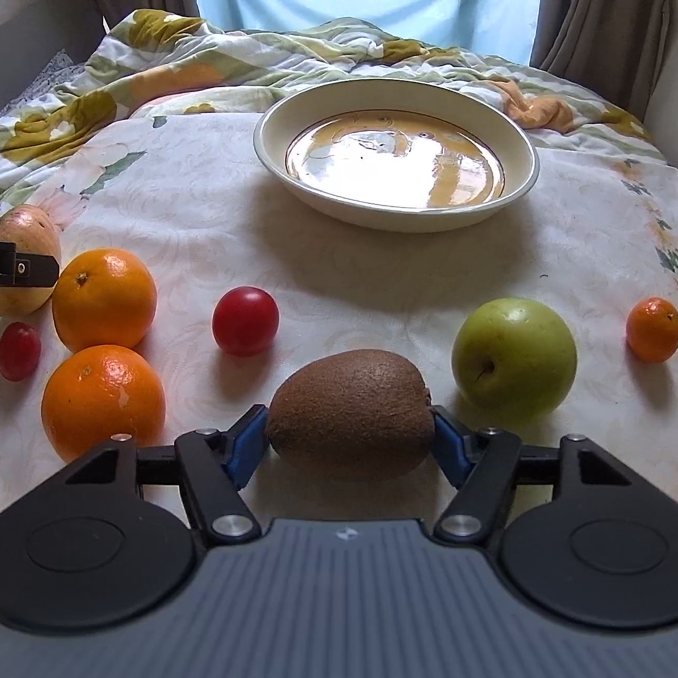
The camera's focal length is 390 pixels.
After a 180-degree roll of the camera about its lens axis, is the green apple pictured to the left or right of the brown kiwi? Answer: left
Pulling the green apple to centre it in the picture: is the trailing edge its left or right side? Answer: right
